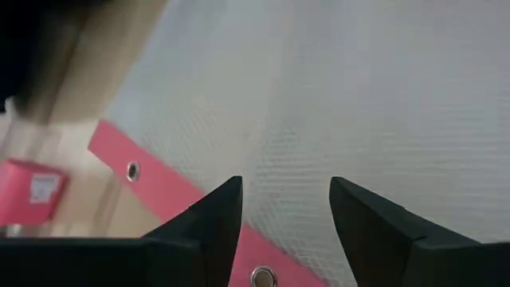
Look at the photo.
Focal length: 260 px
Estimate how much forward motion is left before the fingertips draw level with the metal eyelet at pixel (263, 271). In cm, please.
0.9 centimeters
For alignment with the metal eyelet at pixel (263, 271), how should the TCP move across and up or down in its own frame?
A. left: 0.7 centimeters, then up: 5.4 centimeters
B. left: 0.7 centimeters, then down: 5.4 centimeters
B
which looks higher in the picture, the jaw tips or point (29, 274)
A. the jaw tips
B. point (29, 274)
A
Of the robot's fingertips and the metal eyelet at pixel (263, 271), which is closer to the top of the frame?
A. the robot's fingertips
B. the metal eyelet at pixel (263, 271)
A
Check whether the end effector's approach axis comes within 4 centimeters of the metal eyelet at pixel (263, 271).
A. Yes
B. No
B
